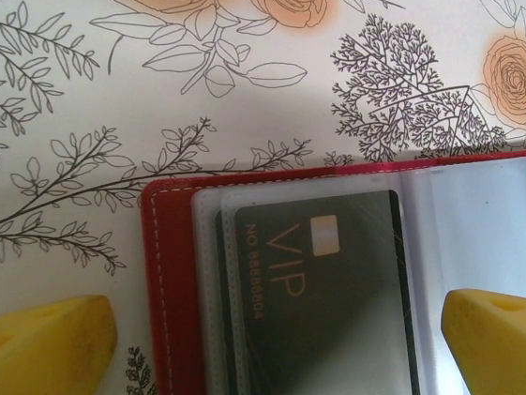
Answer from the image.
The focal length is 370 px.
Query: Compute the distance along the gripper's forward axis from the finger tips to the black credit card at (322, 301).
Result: Approximately 0.8 centimetres
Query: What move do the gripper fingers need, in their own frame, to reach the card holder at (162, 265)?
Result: Left by 3.4 centimetres; up by 0.7 centimetres; forward by 0.6 centimetres
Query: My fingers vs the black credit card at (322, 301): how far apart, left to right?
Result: Right by 0.9 centimetres
